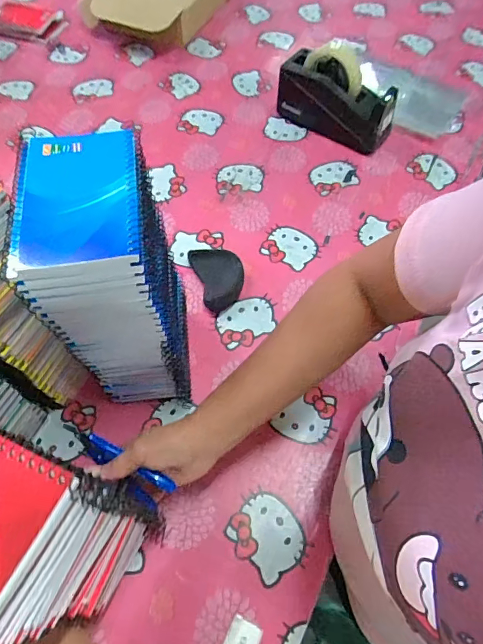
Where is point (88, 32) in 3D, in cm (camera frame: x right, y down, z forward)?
(-33.2, -62.7, 93.1)

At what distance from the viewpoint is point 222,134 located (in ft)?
2.545

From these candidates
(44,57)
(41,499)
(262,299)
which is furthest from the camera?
(44,57)

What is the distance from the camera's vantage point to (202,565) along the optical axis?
44.9cm

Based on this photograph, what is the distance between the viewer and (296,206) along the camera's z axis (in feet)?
2.256

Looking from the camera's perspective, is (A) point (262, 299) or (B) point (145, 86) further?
(B) point (145, 86)

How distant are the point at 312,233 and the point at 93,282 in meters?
0.436

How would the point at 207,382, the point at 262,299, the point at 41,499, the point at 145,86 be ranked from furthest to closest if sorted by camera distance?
the point at 145,86 > the point at 262,299 > the point at 207,382 > the point at 41,499

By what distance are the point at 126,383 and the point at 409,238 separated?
1.080 feet

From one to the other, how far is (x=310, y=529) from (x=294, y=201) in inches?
18.78

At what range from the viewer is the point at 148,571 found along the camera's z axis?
44.6 cm

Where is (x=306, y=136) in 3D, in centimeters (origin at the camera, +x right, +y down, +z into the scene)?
(11.7, -33.2, 77.0)

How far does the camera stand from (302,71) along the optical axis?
705 mm

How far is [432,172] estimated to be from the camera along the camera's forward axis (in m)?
0.725

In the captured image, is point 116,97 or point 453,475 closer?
point 453,475

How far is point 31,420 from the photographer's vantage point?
19.27 inches

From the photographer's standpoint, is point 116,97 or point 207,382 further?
point 116,97

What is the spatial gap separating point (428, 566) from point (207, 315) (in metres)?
0.409

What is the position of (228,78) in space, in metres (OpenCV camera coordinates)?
(-0.026, -0.484, 0.854)

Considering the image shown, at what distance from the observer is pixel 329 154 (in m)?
0.743

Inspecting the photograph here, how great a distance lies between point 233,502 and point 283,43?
0.923 metres

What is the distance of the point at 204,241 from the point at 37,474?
0.480 metres

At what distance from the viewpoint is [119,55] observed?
90.7 cm
